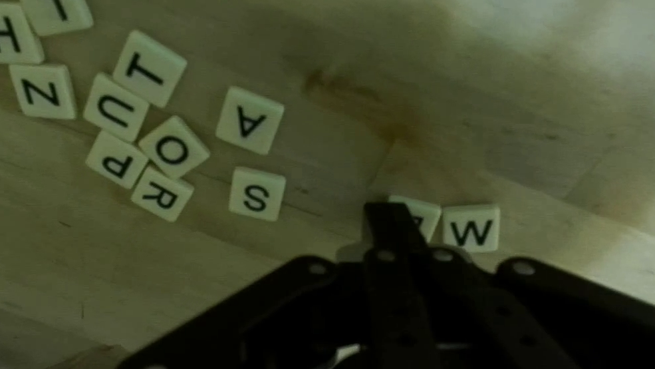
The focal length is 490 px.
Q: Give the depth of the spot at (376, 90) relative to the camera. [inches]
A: It's about 6.0 in away.
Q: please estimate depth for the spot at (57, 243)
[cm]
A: Maybe 20.1 cm.
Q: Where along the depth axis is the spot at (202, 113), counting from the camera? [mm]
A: That's 161 mm.
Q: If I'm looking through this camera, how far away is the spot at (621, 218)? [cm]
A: 17.2 cm from the camera.
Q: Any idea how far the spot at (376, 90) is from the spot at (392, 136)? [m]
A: approx 0.017 m
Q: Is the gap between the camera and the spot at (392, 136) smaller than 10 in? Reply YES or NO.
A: YES
